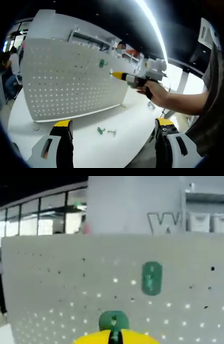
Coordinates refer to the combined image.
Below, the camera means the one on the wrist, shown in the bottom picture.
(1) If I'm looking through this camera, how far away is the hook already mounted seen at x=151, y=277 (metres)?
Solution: 0.21 m
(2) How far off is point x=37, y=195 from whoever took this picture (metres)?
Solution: 4.16 m
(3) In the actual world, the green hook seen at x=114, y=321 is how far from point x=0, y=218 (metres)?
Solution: 6.42 m
